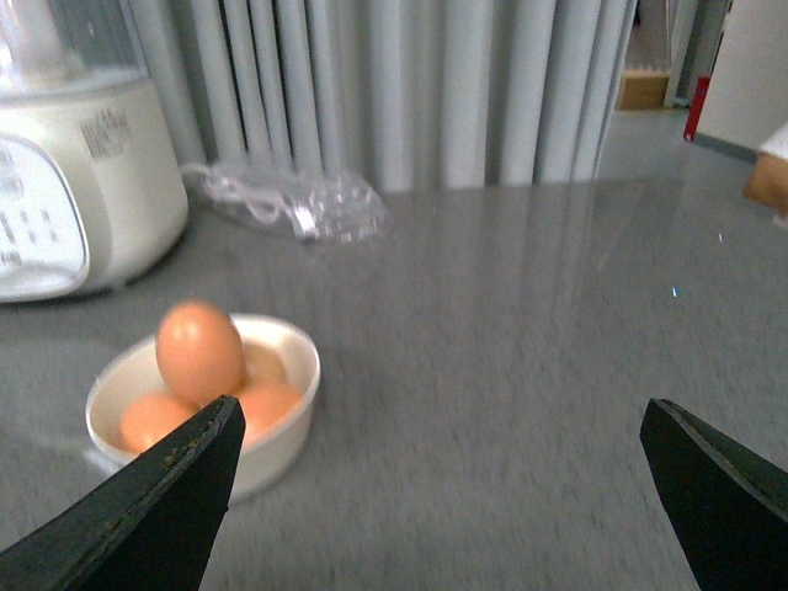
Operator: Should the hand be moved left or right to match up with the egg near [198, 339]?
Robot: Left, no doubt.
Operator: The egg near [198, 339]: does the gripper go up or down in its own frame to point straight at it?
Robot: You'd move down.
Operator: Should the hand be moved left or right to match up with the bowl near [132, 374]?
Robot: Left, no doubt.
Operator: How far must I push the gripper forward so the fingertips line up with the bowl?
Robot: 16.7cm ahead.
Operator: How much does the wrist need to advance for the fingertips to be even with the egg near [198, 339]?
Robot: Estimated 15.1cm.
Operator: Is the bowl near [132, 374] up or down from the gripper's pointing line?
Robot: It's down.
